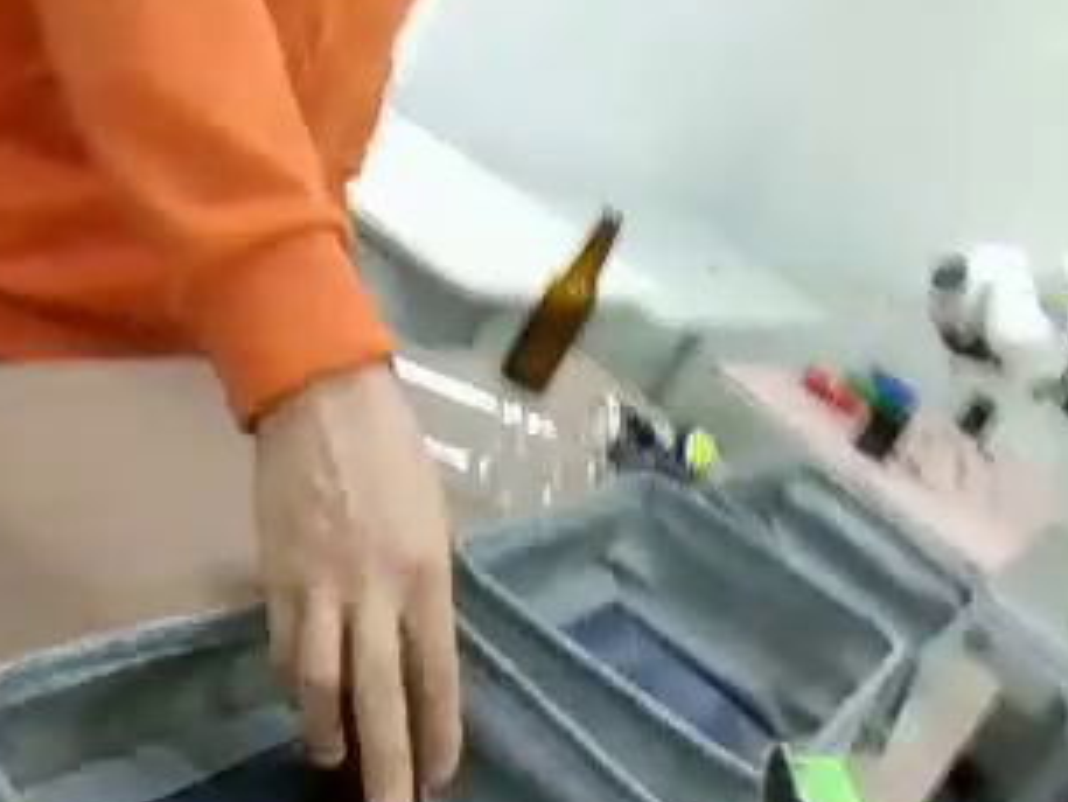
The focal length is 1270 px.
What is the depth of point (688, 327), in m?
2.289
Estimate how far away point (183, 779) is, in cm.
54.4
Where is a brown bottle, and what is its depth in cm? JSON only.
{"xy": [551, 330], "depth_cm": 119.6}
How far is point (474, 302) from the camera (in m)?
1.673
